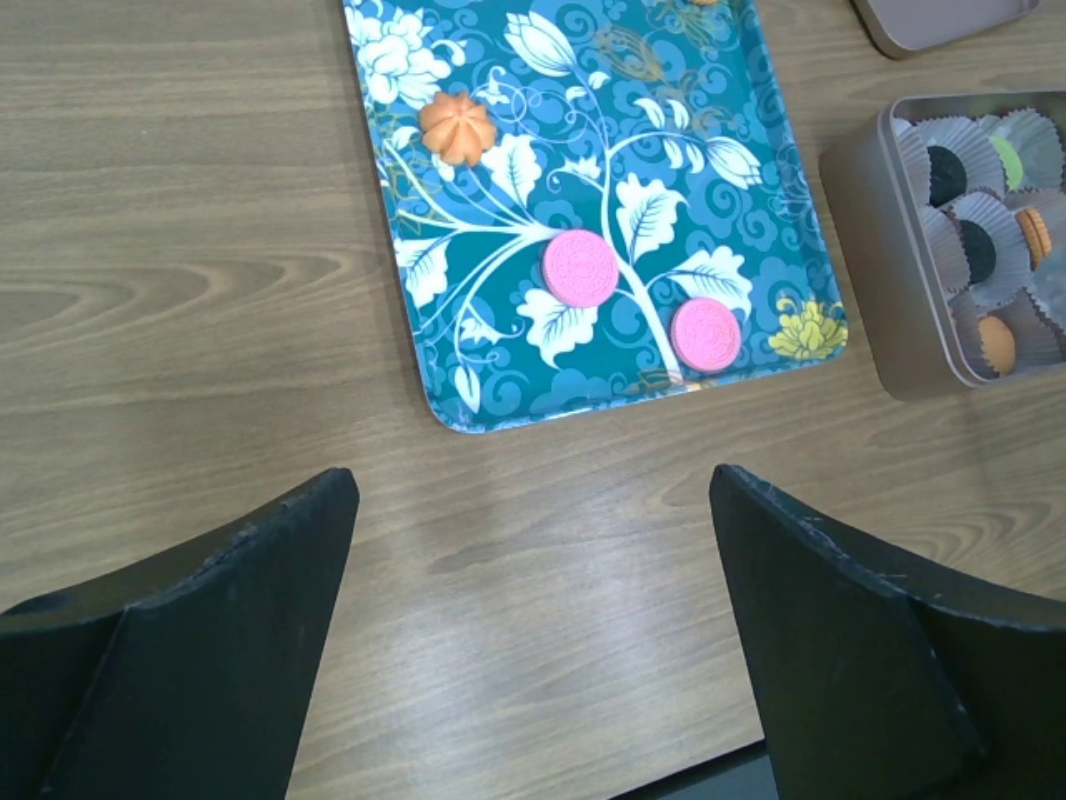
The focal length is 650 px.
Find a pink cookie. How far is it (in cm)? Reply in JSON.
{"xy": [578, 259], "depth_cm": 36.0}
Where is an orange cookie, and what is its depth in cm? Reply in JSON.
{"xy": [457, 129], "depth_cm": 34.9}
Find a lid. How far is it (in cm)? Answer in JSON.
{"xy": [905, 29], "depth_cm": 47.4}
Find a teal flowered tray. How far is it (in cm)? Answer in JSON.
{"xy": [638, 117], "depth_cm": 39.6}
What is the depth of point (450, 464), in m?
0.332
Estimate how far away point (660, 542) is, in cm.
35.8
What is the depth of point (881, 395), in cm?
41.9
